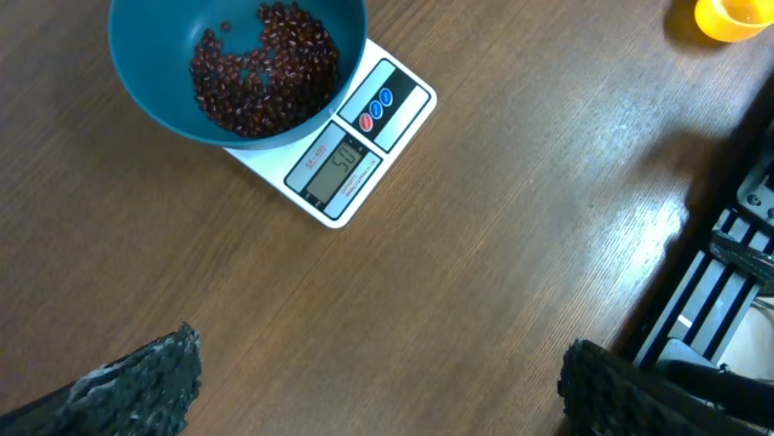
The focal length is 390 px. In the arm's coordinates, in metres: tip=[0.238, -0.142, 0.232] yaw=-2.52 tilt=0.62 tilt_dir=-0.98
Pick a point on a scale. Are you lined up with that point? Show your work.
Scale: pixel (327, 170)
Where the gripper would land, going straight down: (380, 305)
Gap right in the image ≈ -0.046 m
Gap up in the image ≈ 0.111 m
Image right, in the arm's axes = (cos(yaw), sin(yaw)) = (cos(-2.52), sin(-2.52)) = (-0.813, -0.582)
Image up, in the arm's axes = (-sin(yaw), cos(yaw)) = (0.582, -0.813)
Move = gap right × image right + gap up × image up = -0.046 × (-0.813, -0.582) + 0.111 × (0.582, -0.813) = (0.102, -0.063) m
New position = tip + move = (0.238, -0.142) + (0.102, -0.063) = (0.340, -0.205) m
Length of the move = √(0.102² + (-0.063)²) = 0.120 m
Lined up (within 0.02 m)? 0.120 ≥ 0.02, so no
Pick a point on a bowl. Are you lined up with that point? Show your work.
Bowl: pixel (157, 28)
Where the gripper would land, going straight down: (380, 305)
Gap right in the image ≈ -0.169 m
Gap up in the image ≈ 0.202 m
Image right, in the arm's axes = (cos(yaw), sin(yaw)) = (cos(-2.52), sin(-2.52)) = (-0.813, -0.582)
Image up, in the arm's axes = (-sin(yaw), cos(yaw)) = (0.582, -0.813)
Move = gap right × image right + gap up × image up = -0.169 × (-0.813, -0.582) + 0.202 × (0.582, -0.813) = (0.255, -0.066) m
New position = tip + move = (0.238, -0.142) + (0.255, -0.066) = (0.493, -0.208) m
Length of the move = √(0.255² + (-0.066)²) = 0.263 m
Lined up (within 0.02 m)? 0.263 ≥ 0.02, so no
